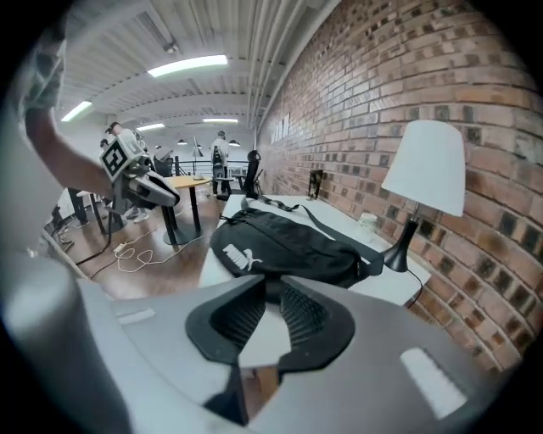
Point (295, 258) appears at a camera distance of 24 cm.
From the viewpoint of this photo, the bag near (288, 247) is 27 cm away.
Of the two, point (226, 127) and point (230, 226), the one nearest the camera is point (230, 226).
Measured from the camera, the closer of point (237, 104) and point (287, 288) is point (287, 288).
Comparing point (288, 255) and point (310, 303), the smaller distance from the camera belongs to point (310, 303).
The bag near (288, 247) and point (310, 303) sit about 20 cm from each other.
